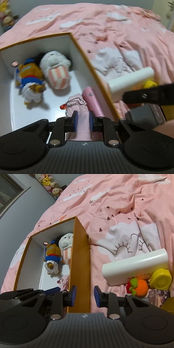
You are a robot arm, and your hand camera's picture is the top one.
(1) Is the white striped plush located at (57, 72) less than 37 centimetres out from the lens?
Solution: yes
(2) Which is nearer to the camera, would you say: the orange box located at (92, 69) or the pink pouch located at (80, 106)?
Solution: the pink pouch
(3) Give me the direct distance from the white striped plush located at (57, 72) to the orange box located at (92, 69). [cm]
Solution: ~10 centimetres
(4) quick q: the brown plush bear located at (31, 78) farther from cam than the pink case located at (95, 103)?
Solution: yes
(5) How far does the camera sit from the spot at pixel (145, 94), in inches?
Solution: ~4 inches
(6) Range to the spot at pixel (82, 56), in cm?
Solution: ~20 centimetres
